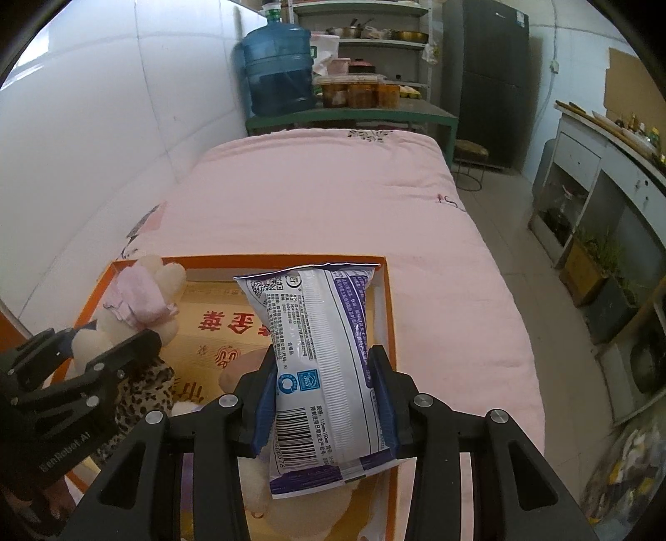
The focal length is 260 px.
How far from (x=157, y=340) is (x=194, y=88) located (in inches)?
27.37

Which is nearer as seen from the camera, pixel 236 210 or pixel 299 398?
pixel 299 398

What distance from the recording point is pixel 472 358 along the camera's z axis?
0.168 m

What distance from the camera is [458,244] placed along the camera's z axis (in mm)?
255

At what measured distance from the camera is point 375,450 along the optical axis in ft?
0.280

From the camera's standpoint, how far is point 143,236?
314 mm

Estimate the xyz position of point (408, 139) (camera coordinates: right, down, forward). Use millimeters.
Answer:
(164, -297, 450)

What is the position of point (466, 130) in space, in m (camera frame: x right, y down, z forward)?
(1.023, -1.139, 1.455)

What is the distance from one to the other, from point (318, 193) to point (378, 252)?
0.453 feet

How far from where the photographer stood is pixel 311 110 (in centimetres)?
80.2

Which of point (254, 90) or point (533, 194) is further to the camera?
point (533, 194)

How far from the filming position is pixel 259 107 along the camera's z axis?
2.712ft

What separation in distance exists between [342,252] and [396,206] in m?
0.111

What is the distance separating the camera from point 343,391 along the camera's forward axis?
0.307ft

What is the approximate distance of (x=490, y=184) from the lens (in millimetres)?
1473

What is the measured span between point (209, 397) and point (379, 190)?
0.312 meters

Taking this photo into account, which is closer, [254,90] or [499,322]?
[499,322]

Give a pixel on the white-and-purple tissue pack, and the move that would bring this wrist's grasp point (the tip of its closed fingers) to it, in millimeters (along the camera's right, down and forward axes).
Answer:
[321, 357], offset (-4, -8, -30)
